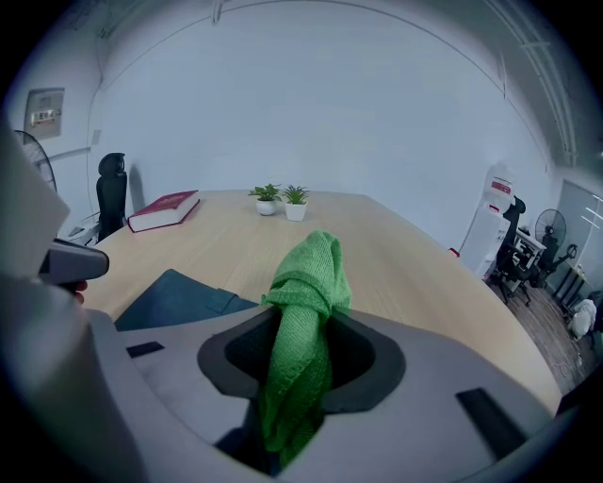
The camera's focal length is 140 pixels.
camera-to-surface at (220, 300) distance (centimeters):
12.5
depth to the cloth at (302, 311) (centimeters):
7.6
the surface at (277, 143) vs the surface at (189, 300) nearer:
surface at (189, 300)
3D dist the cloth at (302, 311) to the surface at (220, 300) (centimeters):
9.8
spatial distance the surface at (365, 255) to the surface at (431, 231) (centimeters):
113.0
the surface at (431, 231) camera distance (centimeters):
91.4
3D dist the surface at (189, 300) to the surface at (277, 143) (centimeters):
83.6
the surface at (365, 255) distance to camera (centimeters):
25.0
